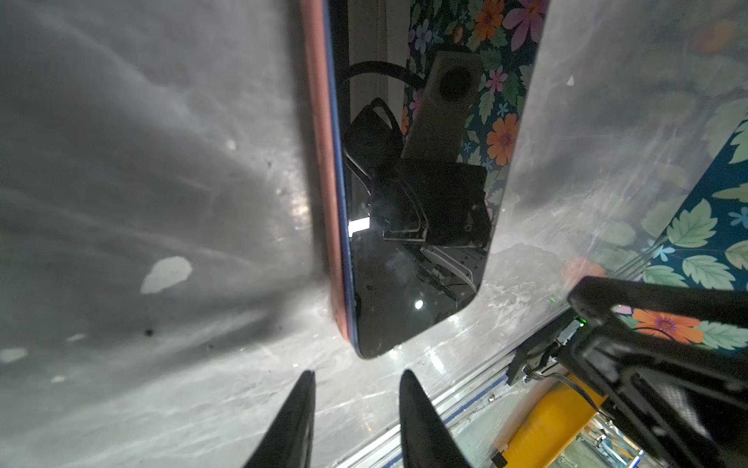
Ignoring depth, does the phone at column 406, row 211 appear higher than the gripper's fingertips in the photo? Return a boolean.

true

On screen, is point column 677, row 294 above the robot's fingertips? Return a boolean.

true

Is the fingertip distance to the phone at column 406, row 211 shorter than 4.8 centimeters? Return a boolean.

false

